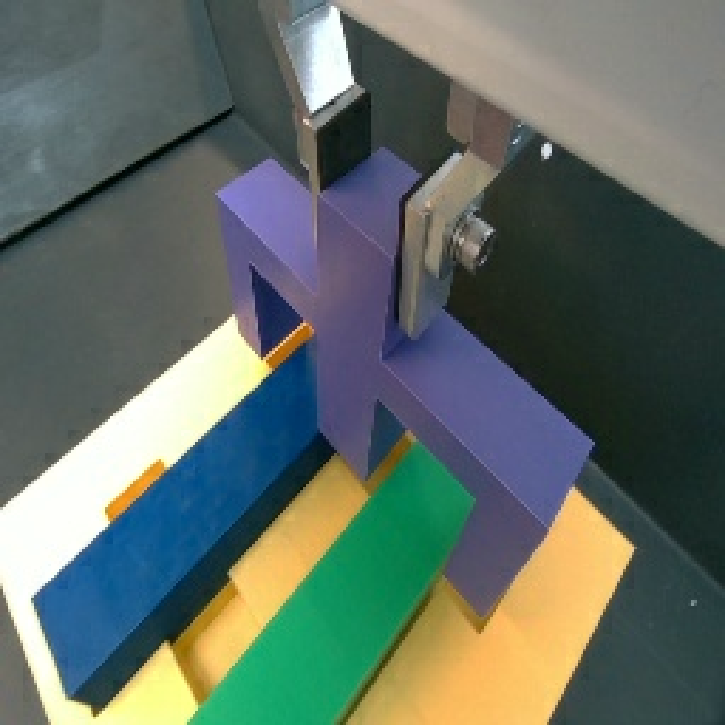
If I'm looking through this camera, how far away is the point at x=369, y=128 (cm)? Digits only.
13.8
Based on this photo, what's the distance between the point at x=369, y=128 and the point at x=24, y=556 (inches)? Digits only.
8.6
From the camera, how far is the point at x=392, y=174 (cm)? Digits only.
14.0
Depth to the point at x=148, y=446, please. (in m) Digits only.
0.238
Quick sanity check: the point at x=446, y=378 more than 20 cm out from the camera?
No
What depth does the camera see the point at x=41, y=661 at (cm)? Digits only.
19.1
